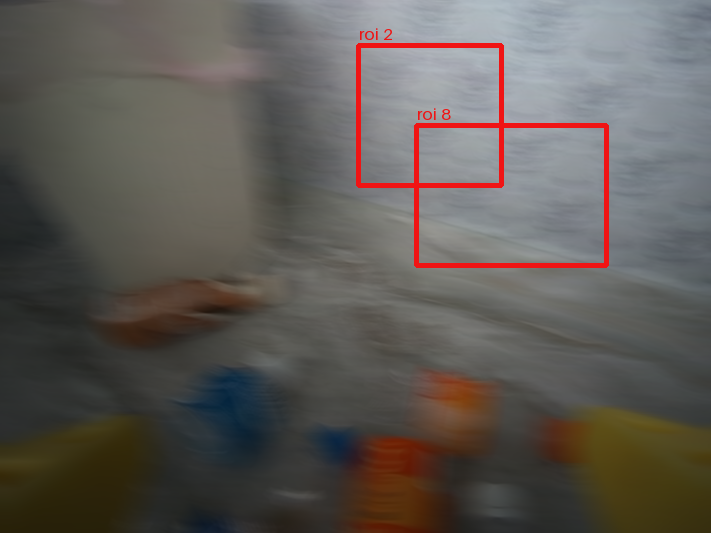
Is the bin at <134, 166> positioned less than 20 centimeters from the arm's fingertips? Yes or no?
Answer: No.
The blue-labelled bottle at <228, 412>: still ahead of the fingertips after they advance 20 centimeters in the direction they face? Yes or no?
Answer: No.
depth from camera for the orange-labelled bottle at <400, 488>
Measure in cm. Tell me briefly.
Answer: Roughly 25.8 centimeters from the viewpoint.
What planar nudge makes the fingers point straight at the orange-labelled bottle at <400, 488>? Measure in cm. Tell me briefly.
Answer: Move 2.5 centimeters to the right and 15.8 centimeters down.
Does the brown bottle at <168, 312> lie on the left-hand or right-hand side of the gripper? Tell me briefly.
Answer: Left, judging by the image.
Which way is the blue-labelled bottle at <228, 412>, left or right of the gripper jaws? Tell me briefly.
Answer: I'd say left.
